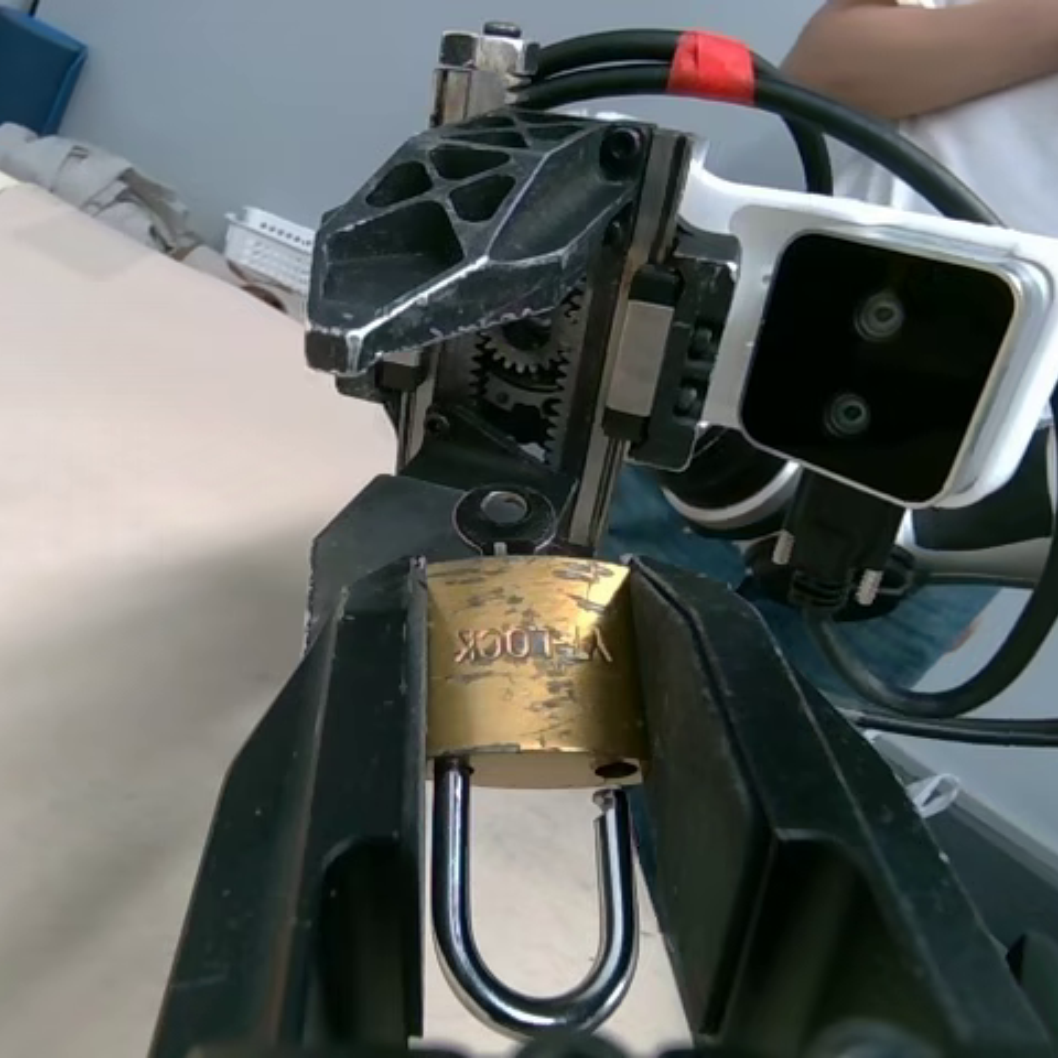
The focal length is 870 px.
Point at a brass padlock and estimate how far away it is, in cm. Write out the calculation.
Pixel: (536, 699)
Edge pixels: (536, 558), (536, 787)
Apparent size = 787 - 558 = 229 px
Actual size ≈ 2.5 cm
Depth = focal length * actual size / apparent size = 870 * 2.5 / 229 = 9.5 cm
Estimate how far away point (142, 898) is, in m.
0.21
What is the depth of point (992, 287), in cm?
13.2
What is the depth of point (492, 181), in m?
0.11
